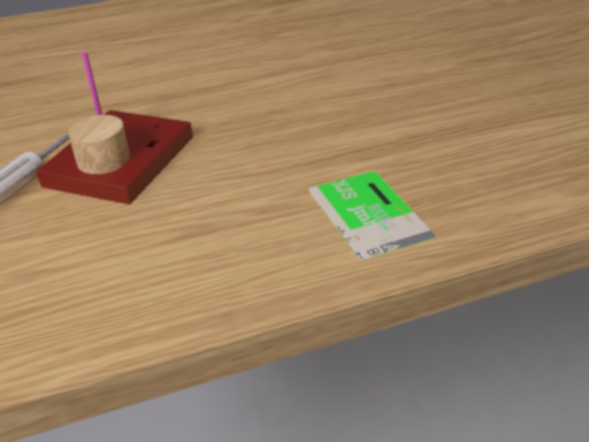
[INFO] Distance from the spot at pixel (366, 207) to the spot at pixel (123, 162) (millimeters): 180
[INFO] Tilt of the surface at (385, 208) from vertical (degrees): 90
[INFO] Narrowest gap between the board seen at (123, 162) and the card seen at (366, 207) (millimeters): 116
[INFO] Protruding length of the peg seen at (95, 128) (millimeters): 27
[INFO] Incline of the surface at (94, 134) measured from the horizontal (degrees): 0
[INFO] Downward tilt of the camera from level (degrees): 37
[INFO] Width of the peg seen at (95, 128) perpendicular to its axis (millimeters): 38
